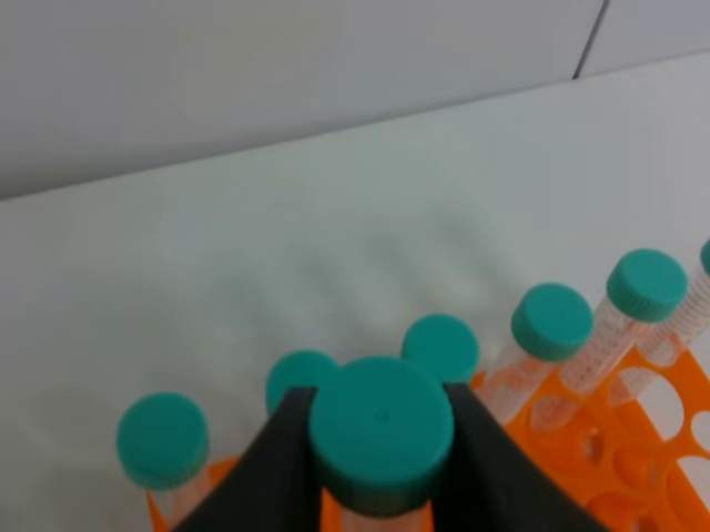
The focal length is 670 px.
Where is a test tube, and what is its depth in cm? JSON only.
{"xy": [161, 438], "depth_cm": 15.5}
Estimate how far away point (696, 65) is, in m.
0.452
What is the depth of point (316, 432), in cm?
9.1
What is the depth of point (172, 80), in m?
0.360
